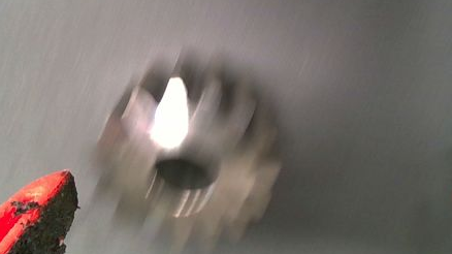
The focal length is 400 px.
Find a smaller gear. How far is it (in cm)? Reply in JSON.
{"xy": [189, 153], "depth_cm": 9.3}
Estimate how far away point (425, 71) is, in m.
0.110
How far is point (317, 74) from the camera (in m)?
0.110
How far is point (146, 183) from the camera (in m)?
0.095
